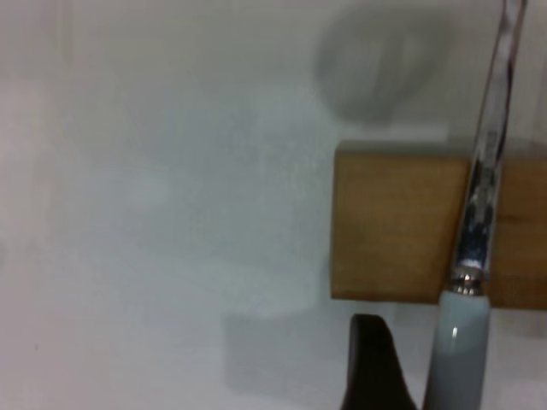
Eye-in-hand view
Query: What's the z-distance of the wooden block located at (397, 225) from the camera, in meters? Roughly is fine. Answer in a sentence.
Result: Looking through the camera, the wooden block located at (397, 225) is about 0.12 m away.
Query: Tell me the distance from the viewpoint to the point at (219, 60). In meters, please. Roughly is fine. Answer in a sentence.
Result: The distance from the camera to the point at (219, 60) is 0.14 m.
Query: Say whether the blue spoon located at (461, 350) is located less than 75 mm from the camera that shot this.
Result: No.
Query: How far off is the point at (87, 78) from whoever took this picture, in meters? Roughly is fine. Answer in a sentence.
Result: From where the picture was taken, the point at (87, 78) is about 0.15 m away.
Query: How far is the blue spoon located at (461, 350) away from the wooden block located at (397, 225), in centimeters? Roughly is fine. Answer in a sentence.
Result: The Euclidean distance from the blue spoon located at (461, 350) to the wooden block located at (397, 225) measures 3 cm.
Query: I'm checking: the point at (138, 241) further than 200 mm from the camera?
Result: No.
